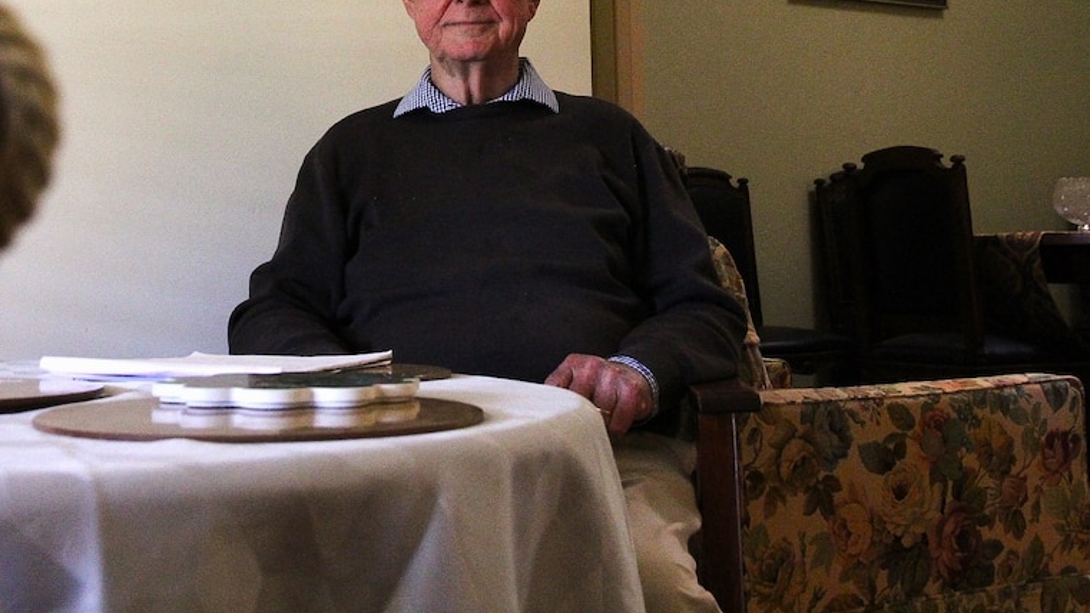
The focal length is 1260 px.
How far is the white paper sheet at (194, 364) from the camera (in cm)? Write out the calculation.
Edges: (39, 369), (390, 360)
Actual span ≈ 34.2 cm
Span in the image = √((390 − 39)² + (369 − 360)²) = 351 px
Distance = focal length × actual span ÷ span in the image = 1260 × 34.2 ÷ 351 = 122.8 cm
